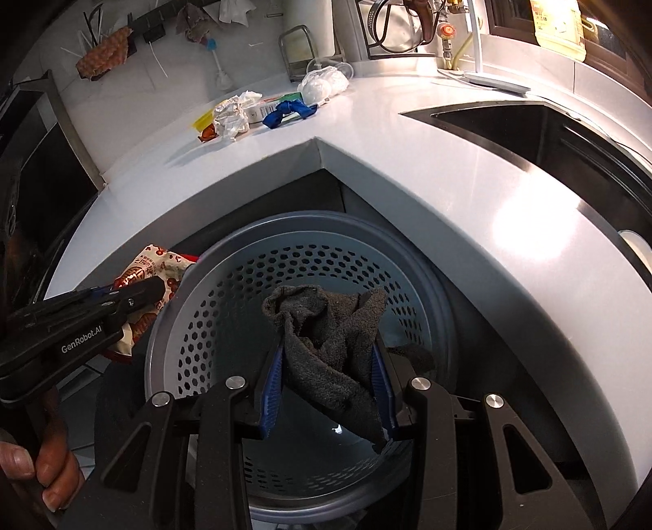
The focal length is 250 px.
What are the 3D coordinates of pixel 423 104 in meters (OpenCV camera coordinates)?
(0.117, -0.212, 0.235)

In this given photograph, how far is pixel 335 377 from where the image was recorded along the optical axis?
0.348 feet

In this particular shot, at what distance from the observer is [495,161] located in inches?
5.34

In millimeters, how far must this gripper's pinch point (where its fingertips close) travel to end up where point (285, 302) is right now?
33

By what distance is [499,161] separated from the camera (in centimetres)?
13.6

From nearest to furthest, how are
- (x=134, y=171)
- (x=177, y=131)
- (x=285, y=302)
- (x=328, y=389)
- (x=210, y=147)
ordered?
(x=328, y=389)
(x=285, y=302)
(x=210, y=147)
(x=134, y=171)
(x=177, y=131)

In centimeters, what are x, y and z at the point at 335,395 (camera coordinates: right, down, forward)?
(0.4, 5.2, 10.4)

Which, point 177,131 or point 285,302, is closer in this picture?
point 285,302

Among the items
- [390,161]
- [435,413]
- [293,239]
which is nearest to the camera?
[435,413]

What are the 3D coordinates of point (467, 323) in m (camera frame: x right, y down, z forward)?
(0.094, 0.031, 0.149)

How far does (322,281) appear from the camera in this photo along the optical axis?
30.5 centimetres

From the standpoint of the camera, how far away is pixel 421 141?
0.551 ft

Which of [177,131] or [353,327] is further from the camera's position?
[177,131]

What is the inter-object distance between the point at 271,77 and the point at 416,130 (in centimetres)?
65.2

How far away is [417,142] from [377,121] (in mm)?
66

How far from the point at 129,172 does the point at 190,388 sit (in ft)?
1.841

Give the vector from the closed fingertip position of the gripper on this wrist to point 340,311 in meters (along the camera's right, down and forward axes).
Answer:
(0.006, -0.019, 0.001)

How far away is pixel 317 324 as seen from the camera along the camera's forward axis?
0.417ft

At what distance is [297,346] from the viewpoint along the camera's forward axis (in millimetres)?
108

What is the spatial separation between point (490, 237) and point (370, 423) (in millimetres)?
104

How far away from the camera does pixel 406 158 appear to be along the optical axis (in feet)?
0.501

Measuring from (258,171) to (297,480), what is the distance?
285 mm

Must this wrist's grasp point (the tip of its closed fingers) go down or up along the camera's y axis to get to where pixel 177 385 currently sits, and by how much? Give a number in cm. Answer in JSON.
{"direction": "down", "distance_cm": 7.0}

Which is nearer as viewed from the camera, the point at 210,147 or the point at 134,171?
the point at 210,147

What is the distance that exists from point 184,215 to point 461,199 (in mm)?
226

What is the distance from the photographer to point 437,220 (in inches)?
4.65

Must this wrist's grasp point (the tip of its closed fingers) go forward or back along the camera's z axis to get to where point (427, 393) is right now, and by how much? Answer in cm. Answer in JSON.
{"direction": "back", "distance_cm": 6.0}
